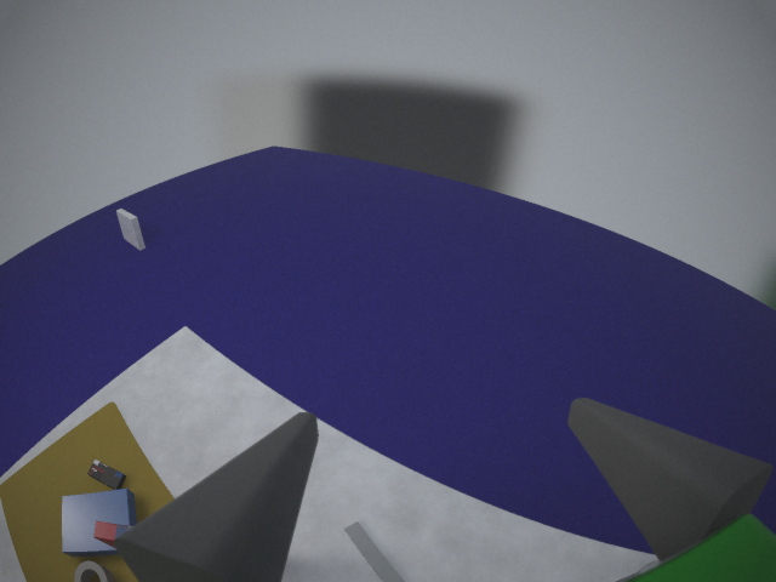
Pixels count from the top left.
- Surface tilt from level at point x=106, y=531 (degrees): 1
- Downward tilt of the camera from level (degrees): 36
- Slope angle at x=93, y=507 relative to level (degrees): 0
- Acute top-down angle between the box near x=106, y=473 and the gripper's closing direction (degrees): 5
